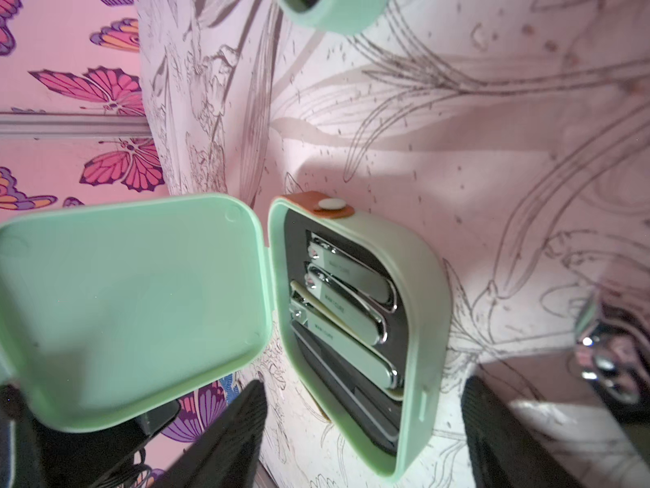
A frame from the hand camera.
The separation between the fingertips and the rounded-square mint-green plastic case near (131, 297) measures 115 millimeters.
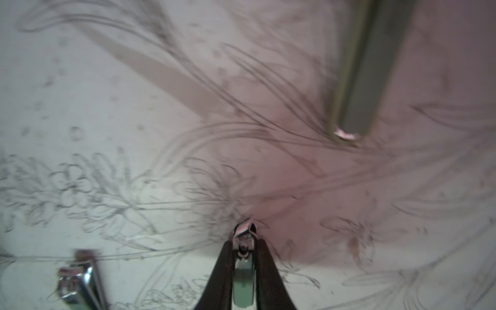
The separation between the fingertips and the small clipper near (78, 285) measures 90 millimeters.
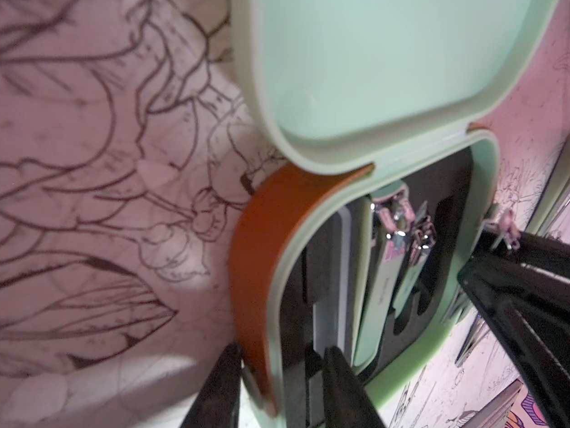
The separation between the fingertips and the case lid near (390, 22) measures 91 millimeters.
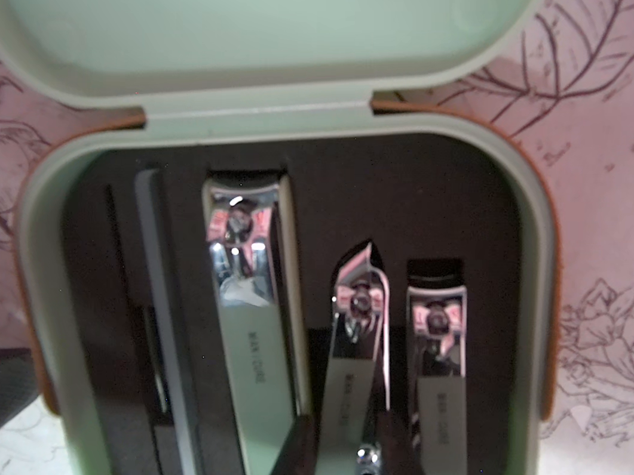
The separation between the fingertips and the small clipper near (436, 292) measures 40 millimeters.
